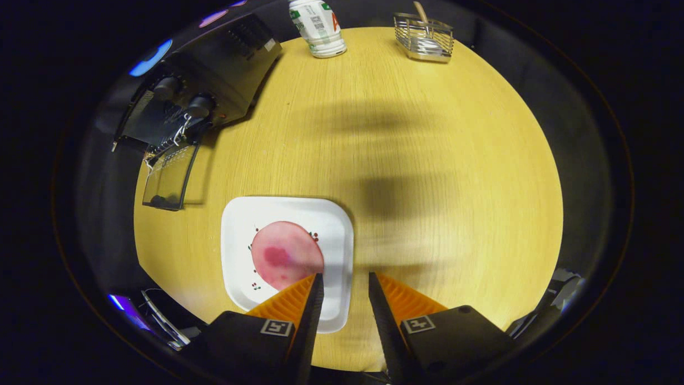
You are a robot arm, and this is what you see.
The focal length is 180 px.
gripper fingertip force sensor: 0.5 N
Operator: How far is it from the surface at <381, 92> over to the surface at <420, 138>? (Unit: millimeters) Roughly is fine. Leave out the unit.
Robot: 86
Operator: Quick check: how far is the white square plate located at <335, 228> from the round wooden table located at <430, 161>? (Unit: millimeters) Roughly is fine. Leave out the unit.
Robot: 116
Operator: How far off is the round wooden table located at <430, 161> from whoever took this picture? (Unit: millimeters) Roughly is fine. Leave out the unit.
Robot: 159
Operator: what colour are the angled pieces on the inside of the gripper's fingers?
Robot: orange
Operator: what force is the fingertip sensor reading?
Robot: 0.5 N
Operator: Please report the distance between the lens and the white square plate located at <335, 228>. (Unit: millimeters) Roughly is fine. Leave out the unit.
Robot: 165
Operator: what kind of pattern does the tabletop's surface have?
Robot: woodgrain
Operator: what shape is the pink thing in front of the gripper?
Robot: it's a flat, rounded oval.
